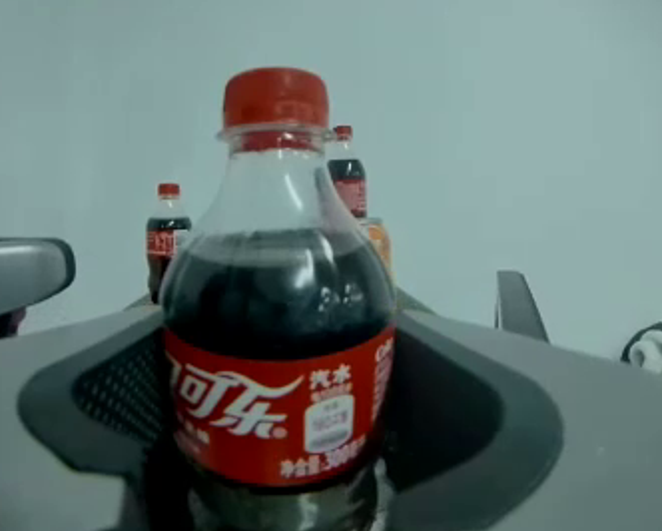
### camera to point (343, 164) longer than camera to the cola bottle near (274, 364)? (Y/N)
Y.

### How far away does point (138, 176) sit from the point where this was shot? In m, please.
Around 0.693 m.

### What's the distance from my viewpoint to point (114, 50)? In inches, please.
Around 23.5 in.

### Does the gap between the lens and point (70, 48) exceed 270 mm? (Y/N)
Y.

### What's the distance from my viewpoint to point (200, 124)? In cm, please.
Around 67.0 cm.

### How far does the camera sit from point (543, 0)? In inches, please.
Around 24.6 in.

